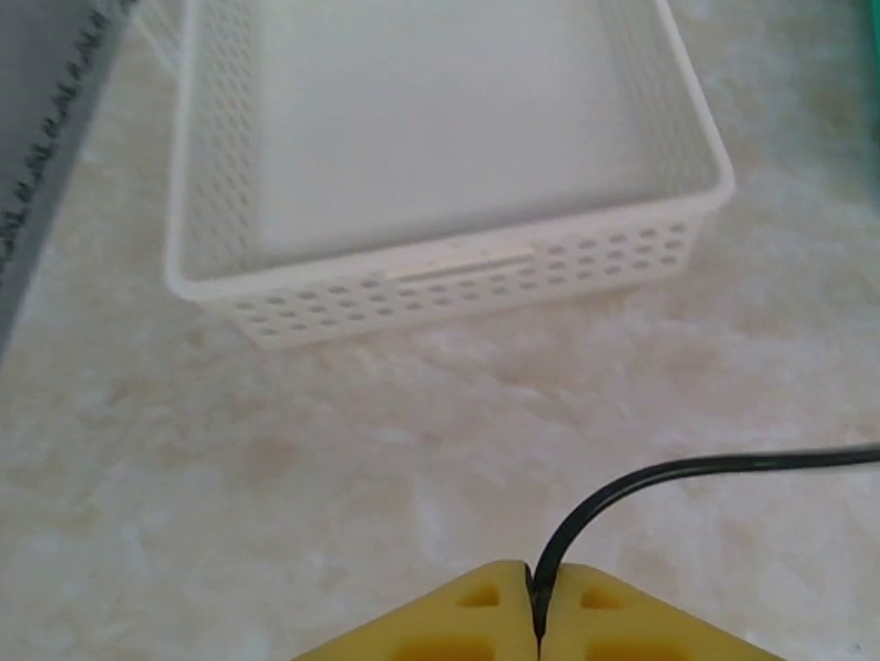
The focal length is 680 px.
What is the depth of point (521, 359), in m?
0.36
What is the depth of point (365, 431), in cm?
34.4
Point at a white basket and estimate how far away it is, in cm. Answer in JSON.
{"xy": [436, 123], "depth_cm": 42.6}
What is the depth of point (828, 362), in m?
0.35
